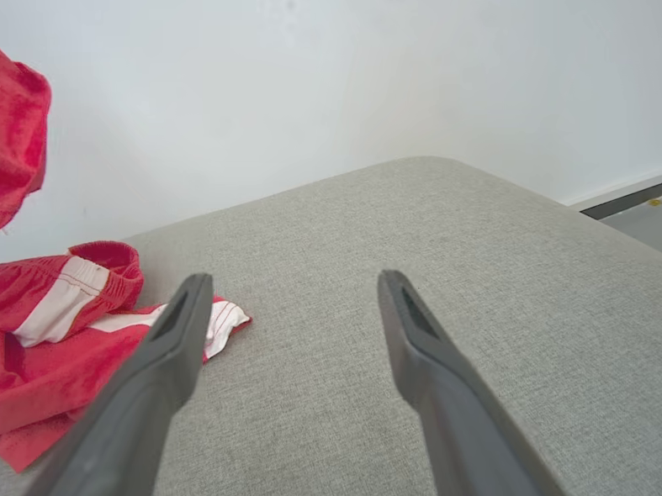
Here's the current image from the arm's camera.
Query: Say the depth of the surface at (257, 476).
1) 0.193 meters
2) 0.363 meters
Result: 1) 0.193 meters
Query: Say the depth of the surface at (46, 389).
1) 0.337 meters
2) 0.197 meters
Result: 2) 0.197 meters
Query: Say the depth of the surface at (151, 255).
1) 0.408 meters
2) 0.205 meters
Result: 1) 0.408 meters
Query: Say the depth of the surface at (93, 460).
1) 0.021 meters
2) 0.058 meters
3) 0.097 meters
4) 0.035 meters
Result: 2) 0.058 meters
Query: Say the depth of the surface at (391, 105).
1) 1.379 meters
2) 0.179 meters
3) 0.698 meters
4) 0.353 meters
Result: 3) 0.698 meters
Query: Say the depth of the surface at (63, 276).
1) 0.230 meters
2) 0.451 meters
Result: 1) 0.230 meters
